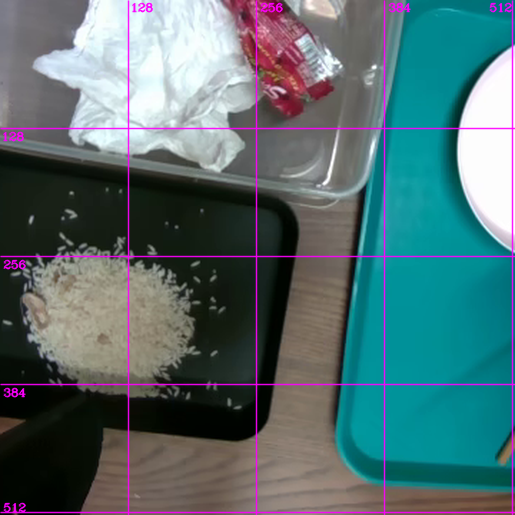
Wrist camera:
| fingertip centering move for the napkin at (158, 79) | Left 120 millimetres; up 42 millimetres |
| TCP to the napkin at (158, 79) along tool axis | 283 millimetres |
